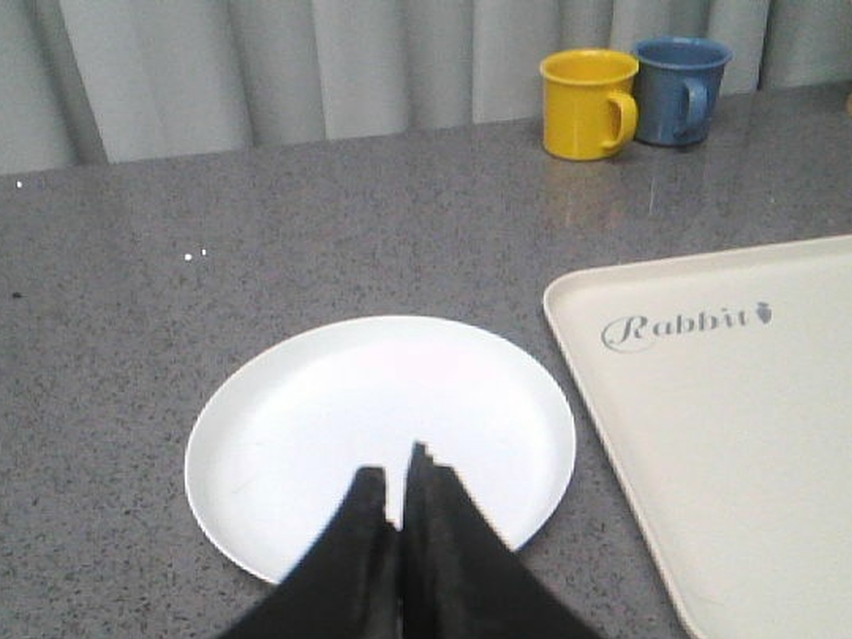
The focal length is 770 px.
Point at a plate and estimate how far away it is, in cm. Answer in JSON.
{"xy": [342, 396], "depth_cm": 42.8}
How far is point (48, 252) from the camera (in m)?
0.587
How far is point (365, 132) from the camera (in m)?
0.712
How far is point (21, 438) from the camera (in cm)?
42.1
